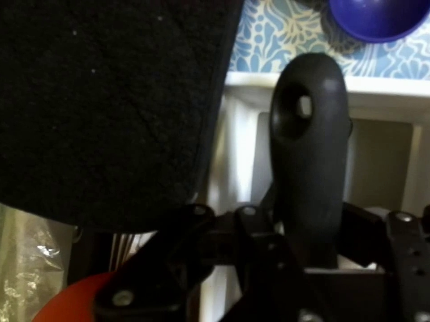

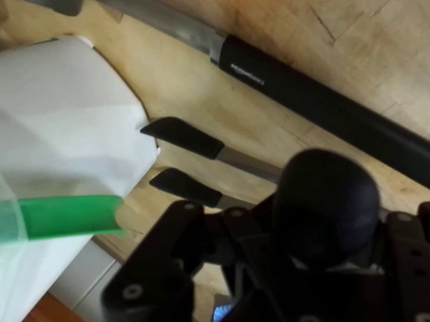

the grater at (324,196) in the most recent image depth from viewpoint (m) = 0.109
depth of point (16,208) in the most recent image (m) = 0.196
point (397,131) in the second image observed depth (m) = 0.201
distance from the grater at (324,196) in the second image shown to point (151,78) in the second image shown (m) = 0.225
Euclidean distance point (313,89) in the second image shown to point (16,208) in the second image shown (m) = 0.194
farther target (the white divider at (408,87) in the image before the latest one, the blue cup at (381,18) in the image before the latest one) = blue cup
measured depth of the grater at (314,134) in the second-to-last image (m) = 0.098
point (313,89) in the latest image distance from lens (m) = 0.211
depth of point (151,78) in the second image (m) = 0.296
